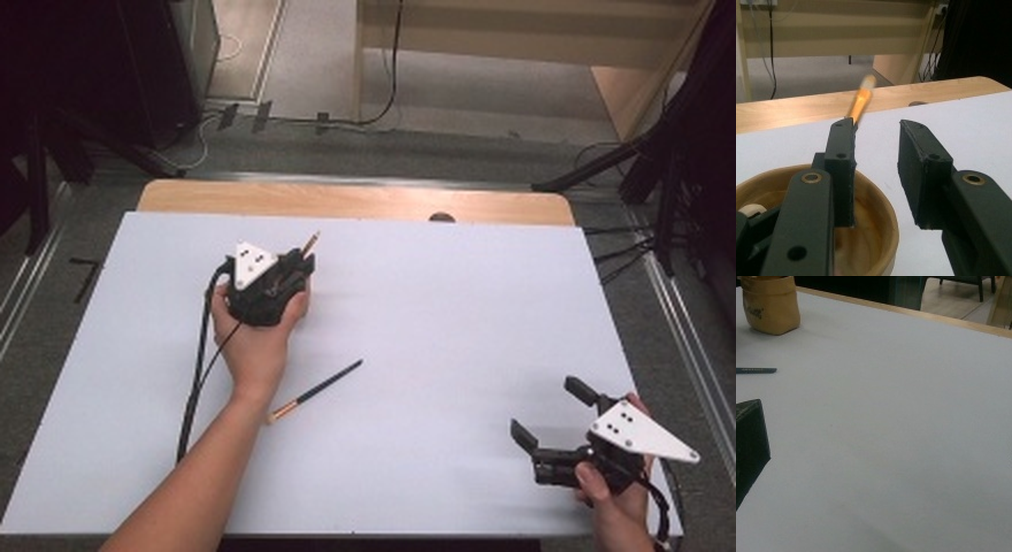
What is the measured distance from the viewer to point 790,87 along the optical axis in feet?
5.90

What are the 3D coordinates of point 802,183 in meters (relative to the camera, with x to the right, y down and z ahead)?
(-0.021, 0.013, 0.070)

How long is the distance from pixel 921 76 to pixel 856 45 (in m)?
0.56

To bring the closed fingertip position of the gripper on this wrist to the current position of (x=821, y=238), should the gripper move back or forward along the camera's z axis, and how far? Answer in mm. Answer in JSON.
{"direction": "back", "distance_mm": 60}

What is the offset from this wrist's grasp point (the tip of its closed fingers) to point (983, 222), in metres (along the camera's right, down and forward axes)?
(0.026, 0.018, -0.051)

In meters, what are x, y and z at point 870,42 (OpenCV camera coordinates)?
(-0.028, -0.606, 1.578)

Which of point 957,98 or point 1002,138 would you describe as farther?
point 957,98

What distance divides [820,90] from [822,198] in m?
1.85

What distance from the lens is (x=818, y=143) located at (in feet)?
0.85

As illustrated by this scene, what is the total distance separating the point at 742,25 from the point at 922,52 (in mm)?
1133

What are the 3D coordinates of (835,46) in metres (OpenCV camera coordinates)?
(-0.234, -0.552, 1.490)

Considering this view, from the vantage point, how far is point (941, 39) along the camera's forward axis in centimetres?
168.1

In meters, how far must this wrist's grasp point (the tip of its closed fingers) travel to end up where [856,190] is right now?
0.03

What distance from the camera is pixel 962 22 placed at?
128.4cm

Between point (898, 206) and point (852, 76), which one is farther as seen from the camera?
point (852, 76)

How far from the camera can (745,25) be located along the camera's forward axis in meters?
1.18

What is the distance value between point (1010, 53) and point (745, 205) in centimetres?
120.9

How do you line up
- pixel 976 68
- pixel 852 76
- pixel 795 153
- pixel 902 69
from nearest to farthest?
pixel 795 153 → pixel 976 68 → pixel 902 69 → pixel 852 76

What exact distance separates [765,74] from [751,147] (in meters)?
1.91

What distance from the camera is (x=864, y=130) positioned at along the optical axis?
292 millimetres

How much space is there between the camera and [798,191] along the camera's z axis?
0.217ft

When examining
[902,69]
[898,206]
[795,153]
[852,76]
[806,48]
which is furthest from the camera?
[852,76]

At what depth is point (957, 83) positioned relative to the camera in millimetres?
510

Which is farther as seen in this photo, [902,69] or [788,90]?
[902,69]

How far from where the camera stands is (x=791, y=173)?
0.11m

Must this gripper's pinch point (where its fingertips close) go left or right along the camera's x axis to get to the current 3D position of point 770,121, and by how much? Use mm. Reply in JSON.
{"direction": "left", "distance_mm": 133}

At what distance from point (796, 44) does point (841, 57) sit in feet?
3.62
